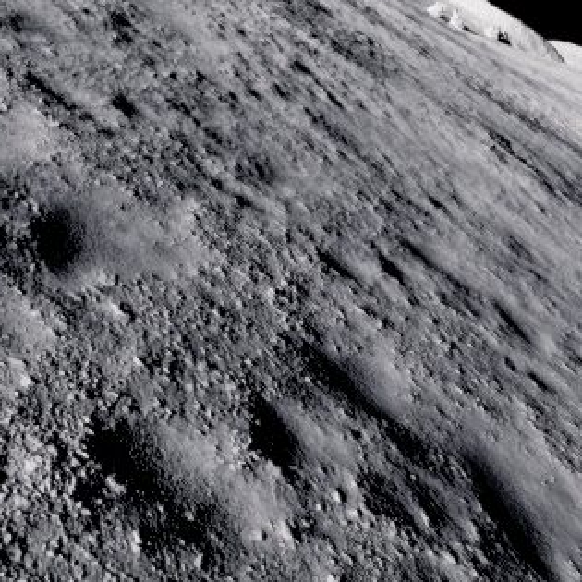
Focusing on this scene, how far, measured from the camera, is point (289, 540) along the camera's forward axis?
322 centimetres

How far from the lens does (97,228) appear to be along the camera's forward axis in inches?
210

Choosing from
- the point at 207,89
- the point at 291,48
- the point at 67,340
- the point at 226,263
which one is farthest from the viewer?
the point at 291,48

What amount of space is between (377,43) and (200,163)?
26.0m

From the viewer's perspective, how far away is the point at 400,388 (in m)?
5.26

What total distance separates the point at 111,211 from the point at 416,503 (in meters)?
3.78

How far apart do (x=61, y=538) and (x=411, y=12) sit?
82.0m

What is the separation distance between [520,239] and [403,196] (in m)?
3.00

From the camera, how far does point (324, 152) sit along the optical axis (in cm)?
1065

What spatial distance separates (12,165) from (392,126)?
37.1 ft

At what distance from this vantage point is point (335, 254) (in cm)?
719

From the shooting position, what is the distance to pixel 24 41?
8.58m

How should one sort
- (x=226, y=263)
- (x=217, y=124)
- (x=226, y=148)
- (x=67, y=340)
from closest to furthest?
(x=67, y=340) → (x=226, y=263) → (x=226, y=148) → (x=217, y=124)

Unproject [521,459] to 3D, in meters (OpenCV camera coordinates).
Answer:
(2.12, 1.54, 5.13)

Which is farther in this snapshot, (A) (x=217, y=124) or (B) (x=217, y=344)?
(A) (x=217, y=124)

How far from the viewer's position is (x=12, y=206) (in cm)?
505

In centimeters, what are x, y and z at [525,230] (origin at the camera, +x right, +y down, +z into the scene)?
(520, -132, 1265)

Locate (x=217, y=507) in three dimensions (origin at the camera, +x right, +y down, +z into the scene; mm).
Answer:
(-389, 1188, 3220)

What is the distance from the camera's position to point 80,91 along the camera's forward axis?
26.1 feet

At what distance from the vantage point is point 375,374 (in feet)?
17.4

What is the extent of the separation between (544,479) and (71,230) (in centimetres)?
461

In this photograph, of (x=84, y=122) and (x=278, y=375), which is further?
(x=84, y=122)

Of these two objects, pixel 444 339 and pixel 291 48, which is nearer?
pixel 444 339
